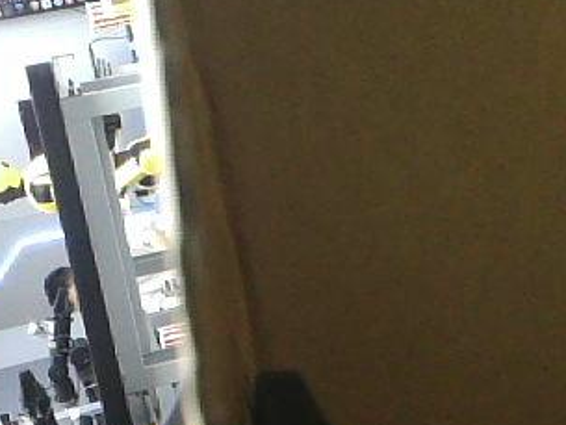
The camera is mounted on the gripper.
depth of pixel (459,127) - 16.8 centimeters
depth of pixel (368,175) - 16.7 centimeters
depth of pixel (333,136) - 16.6 centimeters
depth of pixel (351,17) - 16.5 centimeters
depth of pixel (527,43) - 16.8 centimeters
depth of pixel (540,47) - 16.8 centimeters
